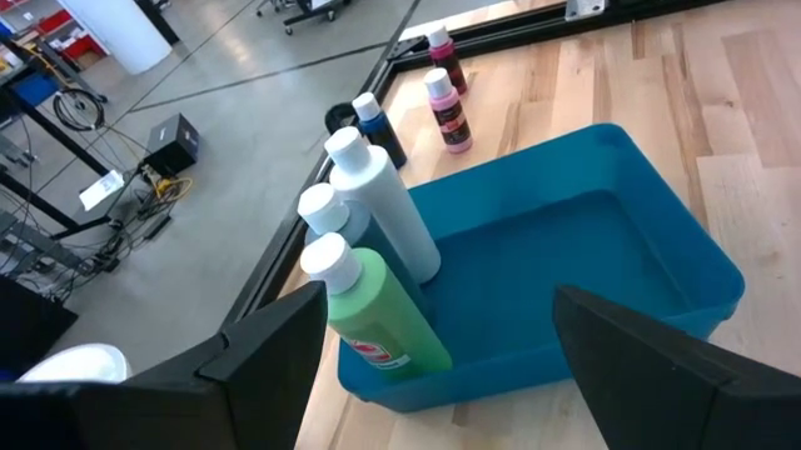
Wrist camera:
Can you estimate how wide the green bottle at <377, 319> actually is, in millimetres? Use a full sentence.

The real-world width of the green bottle at <377, 319> is close to 47 millimetres.

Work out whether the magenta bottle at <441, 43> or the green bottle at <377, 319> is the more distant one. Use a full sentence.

Given the magenta bottle at <441, 43> and the green bottle at <377, 319>, the farther one from the lens is the magenta bottle.

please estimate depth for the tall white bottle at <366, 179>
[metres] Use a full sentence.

The tall white bottle at <366, 179> appears at a camera distance of 0.30 metres.

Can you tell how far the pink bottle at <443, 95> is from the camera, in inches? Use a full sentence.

From the lens, the pink bottle at <443, 95> is about 18 inches away.

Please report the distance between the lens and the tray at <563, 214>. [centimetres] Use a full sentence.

From the lens, the tray at <563, 214> is about 38 centimetres away.

